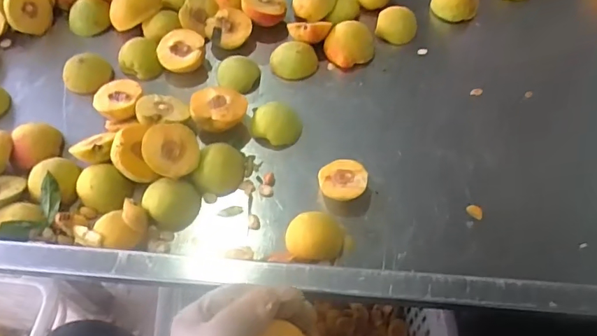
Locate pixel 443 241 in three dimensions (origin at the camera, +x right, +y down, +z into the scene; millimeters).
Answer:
(146, 74, 477)

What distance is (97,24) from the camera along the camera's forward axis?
0.64 meters

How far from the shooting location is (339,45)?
0.60m

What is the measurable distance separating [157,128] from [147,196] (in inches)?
2.86

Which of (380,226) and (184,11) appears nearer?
(380,226)

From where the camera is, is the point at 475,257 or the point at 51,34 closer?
the point at 475,257

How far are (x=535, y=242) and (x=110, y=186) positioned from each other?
1.463ft

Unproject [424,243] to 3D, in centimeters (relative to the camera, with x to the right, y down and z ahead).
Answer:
(12.7, 7.6, 47.8)

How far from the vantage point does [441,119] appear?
0.56 metres

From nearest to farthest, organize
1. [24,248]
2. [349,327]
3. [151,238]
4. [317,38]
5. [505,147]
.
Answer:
[24,248] → [151,238] → [505,147] → [317,38] → [349,327]

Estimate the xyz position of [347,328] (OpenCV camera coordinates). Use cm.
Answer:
(7.2, 23.4, 69.3)

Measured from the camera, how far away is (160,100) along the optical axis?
553mm

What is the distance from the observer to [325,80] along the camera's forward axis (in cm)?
60.8

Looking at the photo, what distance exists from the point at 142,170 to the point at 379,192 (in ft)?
0.83

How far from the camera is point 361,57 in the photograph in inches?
23.80

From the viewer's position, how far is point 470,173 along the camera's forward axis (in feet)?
1.71

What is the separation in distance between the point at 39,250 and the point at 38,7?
0.39 m

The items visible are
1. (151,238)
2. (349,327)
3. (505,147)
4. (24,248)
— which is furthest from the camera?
(349,327)

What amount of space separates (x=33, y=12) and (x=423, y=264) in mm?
599

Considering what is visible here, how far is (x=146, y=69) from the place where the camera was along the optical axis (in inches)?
23.85

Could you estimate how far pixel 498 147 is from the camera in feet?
1.81

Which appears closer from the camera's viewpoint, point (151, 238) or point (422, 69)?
point (151, 238)

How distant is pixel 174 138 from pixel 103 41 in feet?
0.87
